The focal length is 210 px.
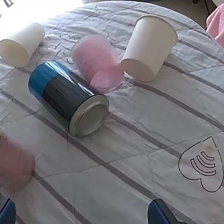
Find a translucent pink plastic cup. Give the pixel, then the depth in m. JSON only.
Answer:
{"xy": [98, 64], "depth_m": 0.273}

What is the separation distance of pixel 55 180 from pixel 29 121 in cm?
11.0

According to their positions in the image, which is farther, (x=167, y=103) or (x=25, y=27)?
(x=25, y=27)

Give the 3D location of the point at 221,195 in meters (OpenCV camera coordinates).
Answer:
(0.135, 0.090, 0.205)

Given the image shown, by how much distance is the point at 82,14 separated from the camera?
17.26 inches

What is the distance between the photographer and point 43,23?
450mm

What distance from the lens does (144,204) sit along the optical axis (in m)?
0.214

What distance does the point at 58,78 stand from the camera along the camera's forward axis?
25.8 cm

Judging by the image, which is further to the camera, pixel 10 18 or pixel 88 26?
pixel 10 18

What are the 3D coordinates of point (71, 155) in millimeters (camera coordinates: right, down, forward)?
(-53, 57, 260)

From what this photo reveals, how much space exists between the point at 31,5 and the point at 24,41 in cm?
222.7

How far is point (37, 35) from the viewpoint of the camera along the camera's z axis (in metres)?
0.368

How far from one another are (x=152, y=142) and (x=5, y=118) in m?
0.238

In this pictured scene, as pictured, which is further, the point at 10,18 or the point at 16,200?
the point at 10,18

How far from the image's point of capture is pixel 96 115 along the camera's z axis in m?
0.254

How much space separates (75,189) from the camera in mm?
234

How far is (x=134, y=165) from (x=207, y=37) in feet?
0.937

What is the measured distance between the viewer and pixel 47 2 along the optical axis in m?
2.039
